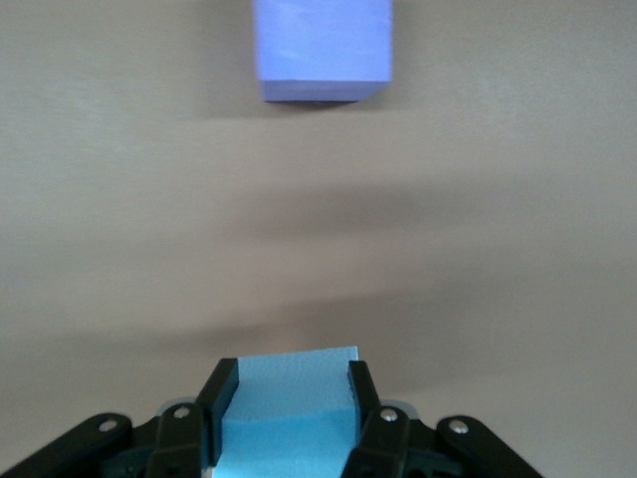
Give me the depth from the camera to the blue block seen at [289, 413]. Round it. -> 13 cm
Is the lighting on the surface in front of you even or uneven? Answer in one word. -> Uneven
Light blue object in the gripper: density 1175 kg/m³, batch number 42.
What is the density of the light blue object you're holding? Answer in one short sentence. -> Its density is 1175 kg/m³.
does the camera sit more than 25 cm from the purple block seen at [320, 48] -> no
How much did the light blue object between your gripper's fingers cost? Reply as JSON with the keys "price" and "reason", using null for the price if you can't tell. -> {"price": null, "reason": "The photo doesn't show what it cost."}
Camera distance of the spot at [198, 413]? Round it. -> 12 cm
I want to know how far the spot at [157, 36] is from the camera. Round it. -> 21 cm
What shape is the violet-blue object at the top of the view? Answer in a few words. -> Boxy, like a cube
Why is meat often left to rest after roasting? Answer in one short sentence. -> Resting helps the meat keep its juices when it's cut.
